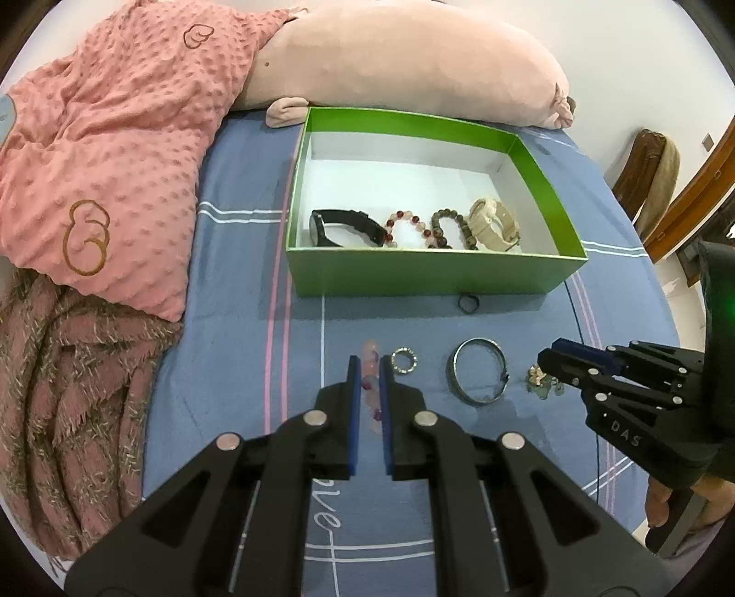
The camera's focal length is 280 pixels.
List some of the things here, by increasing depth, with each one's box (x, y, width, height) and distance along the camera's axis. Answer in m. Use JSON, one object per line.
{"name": "black ring", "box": [447, 338, 62, 68], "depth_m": 0.226}
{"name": "black wristwatch", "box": [309, 209, 78, 38], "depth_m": 0.273}
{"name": "brown beaded bracelet", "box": [431, 208, 47, 42], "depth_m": 0.285}
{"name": "pink beaded bracelet", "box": [384, 210, 51, 38], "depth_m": 0.292}
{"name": "beige wristwatch", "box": [468, 197, 52, 55], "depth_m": 0.312}
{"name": "green box", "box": [286, 107, 301, 190], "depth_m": 0.338}

